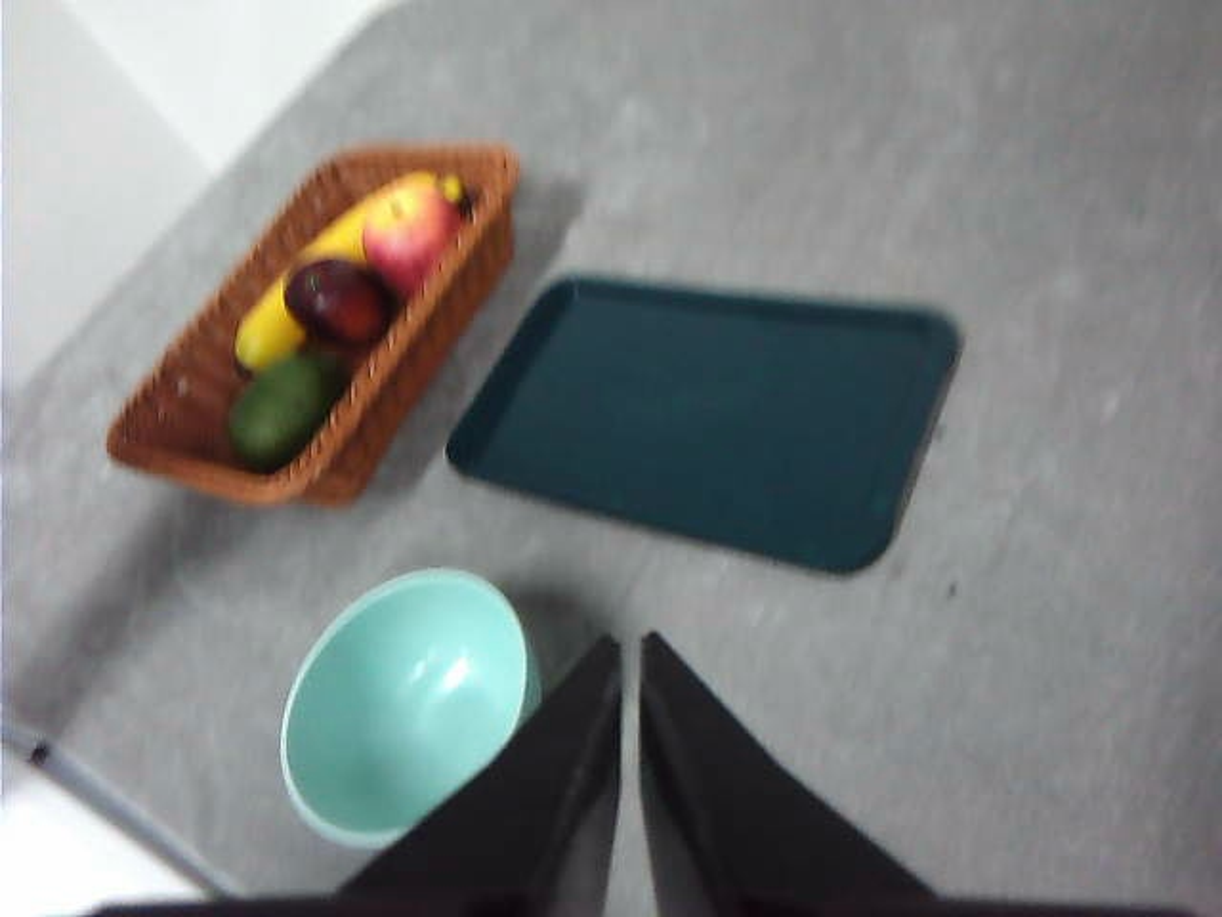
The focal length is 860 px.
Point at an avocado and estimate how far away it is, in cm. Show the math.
Pixel: (289, 405)
Edge pixels: (239, 455), (321, 365)
Span in the image = √((321 - 239)² + (455 - 365)²) = 122 px
Real span ≈ 7.2 cm
Distance = focal length · real span / span in the image = 860 · 7.2 / 122 = 50.8 cm
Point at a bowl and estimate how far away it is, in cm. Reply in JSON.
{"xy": [405, 705], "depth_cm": 42.3}
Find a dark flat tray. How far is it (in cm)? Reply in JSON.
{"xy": [716, 409], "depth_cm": 47.2}
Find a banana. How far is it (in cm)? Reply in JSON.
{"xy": [270, 333], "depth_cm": 57.6}
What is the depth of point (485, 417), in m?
0.529
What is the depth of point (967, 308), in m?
0.455
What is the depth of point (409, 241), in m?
0.551
